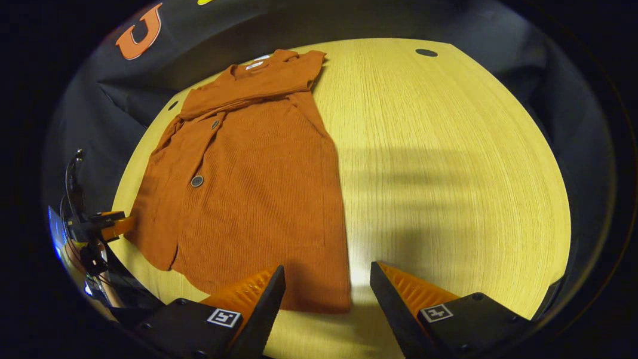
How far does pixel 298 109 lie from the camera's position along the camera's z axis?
26.9cm

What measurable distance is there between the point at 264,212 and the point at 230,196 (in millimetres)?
56

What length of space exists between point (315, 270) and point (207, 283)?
128 millimetres

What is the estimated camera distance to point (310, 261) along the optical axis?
0.517 feet

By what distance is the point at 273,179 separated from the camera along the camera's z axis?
214mm

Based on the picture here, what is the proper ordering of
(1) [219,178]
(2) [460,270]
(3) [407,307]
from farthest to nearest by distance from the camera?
(1) [219,178] → (2) [460,270] → (3) [407,307]

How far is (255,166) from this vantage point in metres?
0.230

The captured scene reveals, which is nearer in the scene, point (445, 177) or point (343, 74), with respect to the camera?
point (445, 177)

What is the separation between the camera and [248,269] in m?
0.161

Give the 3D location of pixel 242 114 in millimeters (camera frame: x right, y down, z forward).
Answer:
(-138, -133, 306)

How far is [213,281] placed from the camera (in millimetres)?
156

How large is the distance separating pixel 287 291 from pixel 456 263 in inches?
6.20

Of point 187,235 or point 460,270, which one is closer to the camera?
point 460,270

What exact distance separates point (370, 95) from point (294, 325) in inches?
13.67

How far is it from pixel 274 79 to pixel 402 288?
400 mm

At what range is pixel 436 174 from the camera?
0.173 m

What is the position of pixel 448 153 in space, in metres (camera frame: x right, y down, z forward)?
(0.147, -0.035, 0.180)

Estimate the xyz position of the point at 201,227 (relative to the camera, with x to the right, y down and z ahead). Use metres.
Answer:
(-0.146, 0.066, 0.197)

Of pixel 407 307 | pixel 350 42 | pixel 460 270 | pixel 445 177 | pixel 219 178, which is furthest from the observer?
pixel 350 42

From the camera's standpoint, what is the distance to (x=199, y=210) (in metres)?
0.213

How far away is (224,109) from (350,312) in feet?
1.319

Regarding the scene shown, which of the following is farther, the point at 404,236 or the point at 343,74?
the point at 343,74

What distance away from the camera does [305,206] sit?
0.188 meters
